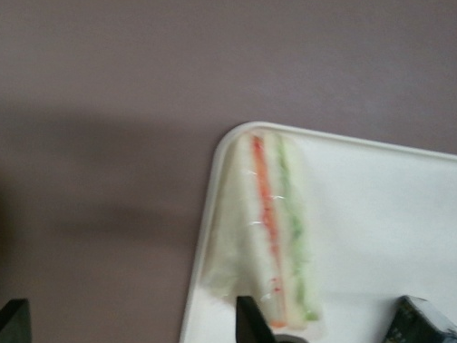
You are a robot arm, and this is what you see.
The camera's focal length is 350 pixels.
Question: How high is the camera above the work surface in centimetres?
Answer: 30.8 centimetres.

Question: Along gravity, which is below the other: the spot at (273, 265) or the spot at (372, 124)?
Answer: The spot at (372, 124).

